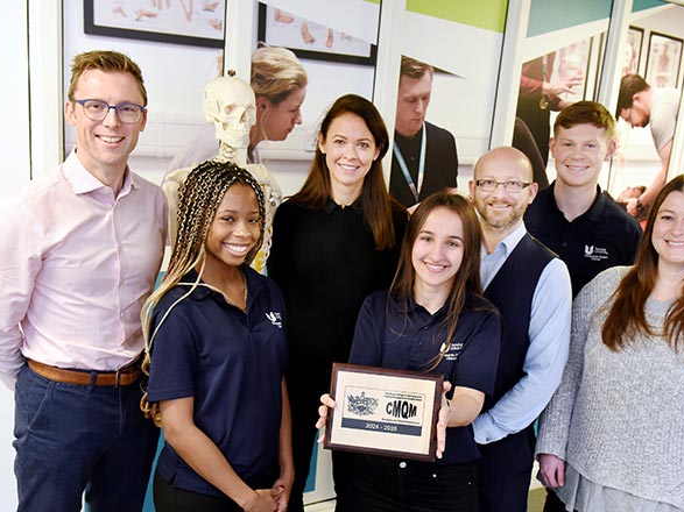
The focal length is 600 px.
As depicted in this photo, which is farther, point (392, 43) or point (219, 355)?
point (392, 43)

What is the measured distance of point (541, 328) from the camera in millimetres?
1936

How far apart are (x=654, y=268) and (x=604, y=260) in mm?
665

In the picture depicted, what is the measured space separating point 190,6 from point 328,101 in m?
0.74

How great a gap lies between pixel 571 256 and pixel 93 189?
189 centimetres

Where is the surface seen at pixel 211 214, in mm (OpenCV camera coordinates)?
(-355, -113, 1657)

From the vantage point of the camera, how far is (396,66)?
118 inches

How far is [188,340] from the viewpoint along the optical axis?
156 centimetres

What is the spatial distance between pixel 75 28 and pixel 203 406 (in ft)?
5.18

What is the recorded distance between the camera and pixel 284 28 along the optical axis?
270cm

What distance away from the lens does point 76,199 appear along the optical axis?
181 centimetres

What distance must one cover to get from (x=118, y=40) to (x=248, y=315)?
139 centimetres

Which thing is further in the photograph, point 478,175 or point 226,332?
point 478,175

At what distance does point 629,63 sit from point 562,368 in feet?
8.63

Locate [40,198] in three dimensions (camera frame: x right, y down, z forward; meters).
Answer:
(-0.87, -0.17, 1.77)

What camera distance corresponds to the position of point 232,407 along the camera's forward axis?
1607mm

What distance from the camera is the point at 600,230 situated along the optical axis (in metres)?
2.56

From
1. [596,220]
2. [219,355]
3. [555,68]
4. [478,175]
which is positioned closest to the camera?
[219,355]

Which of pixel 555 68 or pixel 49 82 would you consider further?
pixel 555 68

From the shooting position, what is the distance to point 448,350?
68.5 inches

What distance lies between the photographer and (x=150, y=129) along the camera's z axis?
99.3 inches

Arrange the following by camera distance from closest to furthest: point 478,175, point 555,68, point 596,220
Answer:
point 478,175 < point 596,220 < point 555,68

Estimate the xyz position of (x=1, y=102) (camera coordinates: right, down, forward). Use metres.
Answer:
(-1.24, -0.56, 2.24)
